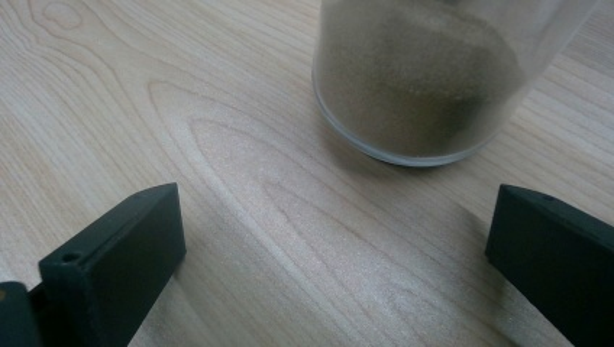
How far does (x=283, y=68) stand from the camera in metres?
0.133

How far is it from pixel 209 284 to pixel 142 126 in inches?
2.61

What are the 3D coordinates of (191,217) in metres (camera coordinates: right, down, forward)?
(-0.038, 0.015, 0.104)

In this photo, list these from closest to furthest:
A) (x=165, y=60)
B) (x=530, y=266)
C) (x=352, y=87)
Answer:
(x=530, y=266)
(x=352, y=87)
(x=165, y=60)

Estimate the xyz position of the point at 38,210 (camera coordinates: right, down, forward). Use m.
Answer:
(-0.090, 0.012, 0.105)

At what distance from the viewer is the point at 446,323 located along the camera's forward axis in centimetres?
8.9

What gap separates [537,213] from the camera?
0.225ft

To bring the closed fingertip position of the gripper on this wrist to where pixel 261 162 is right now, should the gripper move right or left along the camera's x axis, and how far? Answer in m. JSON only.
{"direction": "left", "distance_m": 0.025}

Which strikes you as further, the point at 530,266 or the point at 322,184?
the point at 322,184

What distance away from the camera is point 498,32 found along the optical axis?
2.67 inches

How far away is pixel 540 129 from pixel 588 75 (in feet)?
0.130

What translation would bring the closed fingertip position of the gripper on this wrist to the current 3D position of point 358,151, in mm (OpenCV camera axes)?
(10, -15, 3)

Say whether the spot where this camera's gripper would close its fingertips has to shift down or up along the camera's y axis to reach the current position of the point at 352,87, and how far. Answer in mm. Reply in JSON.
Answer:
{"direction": "up", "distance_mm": 32}

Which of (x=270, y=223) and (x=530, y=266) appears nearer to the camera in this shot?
(x=530, y=266)

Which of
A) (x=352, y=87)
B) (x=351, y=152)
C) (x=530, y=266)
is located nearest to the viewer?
(x=530, y=266)

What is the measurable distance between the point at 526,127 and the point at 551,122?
11 mm

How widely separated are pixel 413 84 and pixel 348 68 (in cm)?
1.9

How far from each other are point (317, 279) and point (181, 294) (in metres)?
0.041

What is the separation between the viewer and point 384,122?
9.4 cm

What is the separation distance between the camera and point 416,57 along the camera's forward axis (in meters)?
0.075

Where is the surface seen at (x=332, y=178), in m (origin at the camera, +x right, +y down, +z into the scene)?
(0.009, 0.002, 0.110)

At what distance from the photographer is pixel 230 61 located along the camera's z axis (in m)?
0.135

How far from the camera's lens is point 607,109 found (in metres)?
0.123

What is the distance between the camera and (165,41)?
0.140m

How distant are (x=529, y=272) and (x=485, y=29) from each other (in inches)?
2.18

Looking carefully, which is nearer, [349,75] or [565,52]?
[349,75]

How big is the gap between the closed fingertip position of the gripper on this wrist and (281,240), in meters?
0.026
